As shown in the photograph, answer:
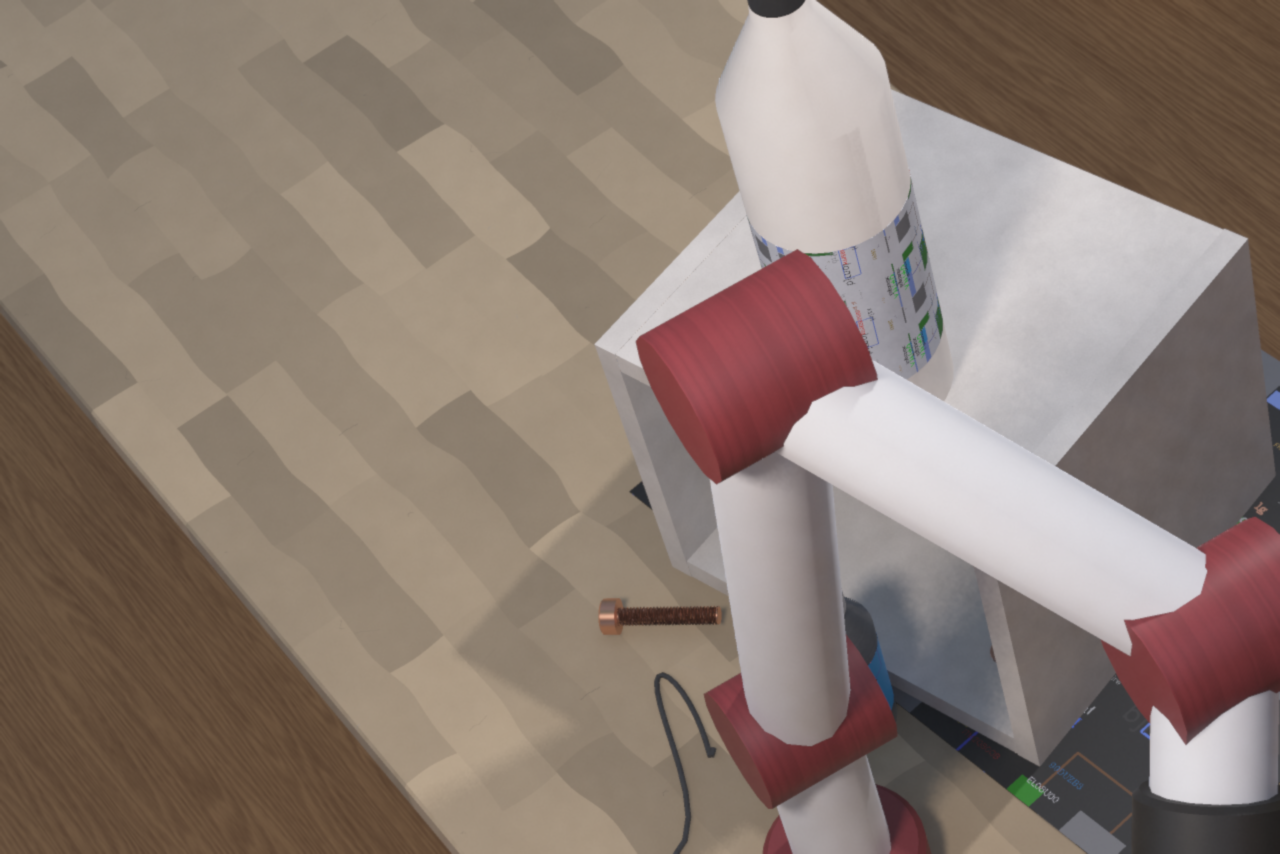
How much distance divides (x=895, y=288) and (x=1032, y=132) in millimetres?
1413

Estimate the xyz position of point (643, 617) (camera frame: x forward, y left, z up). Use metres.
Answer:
(2.041, -0.002, -0.117)

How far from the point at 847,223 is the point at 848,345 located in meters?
0.316

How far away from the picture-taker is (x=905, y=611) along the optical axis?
200.0 centimetres

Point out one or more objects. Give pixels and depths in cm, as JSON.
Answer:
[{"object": "bolt", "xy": [638, 616], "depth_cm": 204.4}]

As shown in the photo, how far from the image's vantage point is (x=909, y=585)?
2.011 meters

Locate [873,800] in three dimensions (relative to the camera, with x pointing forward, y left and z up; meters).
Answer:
(1.832, -0.128, -0.205)

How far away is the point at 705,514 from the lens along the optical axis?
2.055m

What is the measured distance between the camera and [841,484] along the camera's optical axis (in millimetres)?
1417

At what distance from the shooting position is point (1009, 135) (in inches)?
123.22

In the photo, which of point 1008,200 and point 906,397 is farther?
point 1008,200

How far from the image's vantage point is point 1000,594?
180.1cm

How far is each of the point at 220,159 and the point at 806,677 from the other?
2.942 feet

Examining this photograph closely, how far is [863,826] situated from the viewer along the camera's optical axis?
1.831 meters

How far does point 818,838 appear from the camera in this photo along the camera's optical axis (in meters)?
1.827

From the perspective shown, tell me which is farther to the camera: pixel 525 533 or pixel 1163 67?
pixel 1163 67

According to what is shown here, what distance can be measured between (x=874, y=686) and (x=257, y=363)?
669 mm

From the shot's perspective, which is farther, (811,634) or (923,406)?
(811,634)
